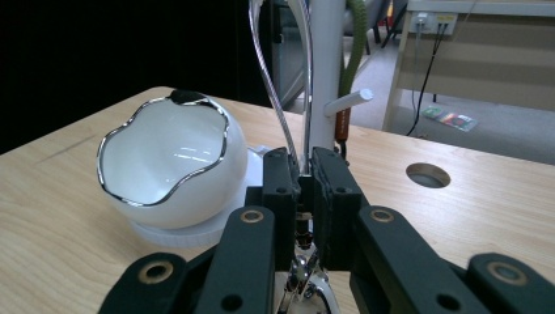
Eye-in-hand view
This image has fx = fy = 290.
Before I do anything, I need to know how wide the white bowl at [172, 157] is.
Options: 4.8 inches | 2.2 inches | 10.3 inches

4.8 inches

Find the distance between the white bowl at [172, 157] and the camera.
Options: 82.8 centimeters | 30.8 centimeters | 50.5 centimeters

30.8 centimeters

